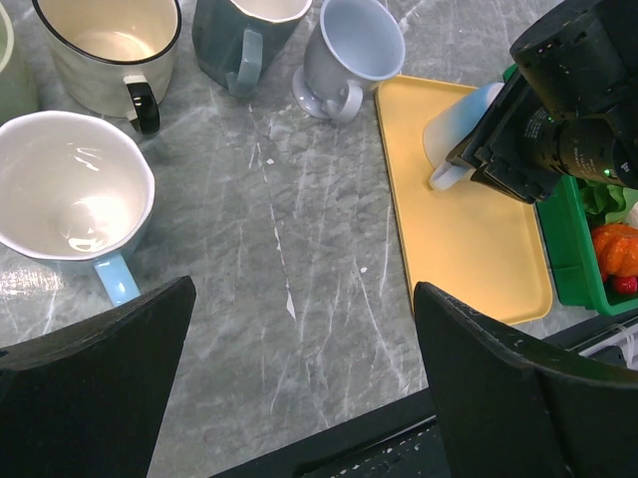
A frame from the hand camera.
With the camera turning leftward, would whatever is at the centre of the current view leave the shot later or earlier than the yellow tray seen at column 471, row 239? Answer in JSON. Answer: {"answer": "later"}
After rotating the image 180 degrees, does the blue mug seen at column 240, row 35 appear to the left of the white mug seen at column 355, row 50? Answer in JSON. Answer: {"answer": "no"}
If the robot visits the white mug seen at column 355, row 50 first and then the blue mug seen at column 240, row 35, which way does it travel between them, right or left? Answer in JSON. Answer: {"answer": "left"}
